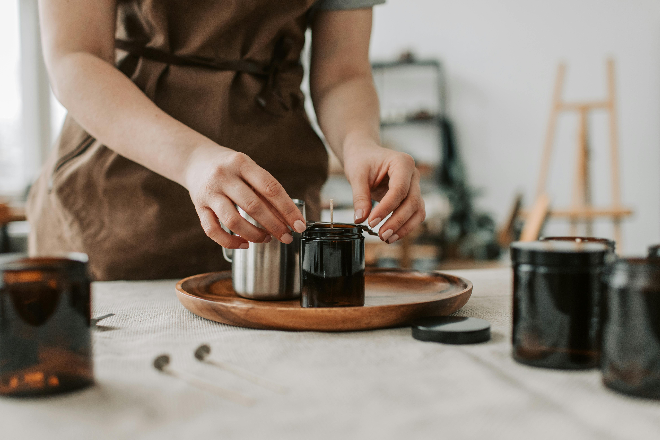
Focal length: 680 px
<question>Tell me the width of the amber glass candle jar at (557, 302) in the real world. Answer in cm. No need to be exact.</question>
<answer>6cm</answer>
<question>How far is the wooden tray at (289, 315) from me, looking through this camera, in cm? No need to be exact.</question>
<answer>62cm</answer>
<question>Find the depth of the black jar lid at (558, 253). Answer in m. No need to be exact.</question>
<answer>0.49m</answer>
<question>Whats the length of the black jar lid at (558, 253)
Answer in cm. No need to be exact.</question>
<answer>7cm</answer>
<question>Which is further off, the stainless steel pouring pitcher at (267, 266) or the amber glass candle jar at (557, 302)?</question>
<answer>the stainless steel pouring pitcher</answer>
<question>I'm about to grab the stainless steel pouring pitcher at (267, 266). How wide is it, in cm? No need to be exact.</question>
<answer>9cm</answer>
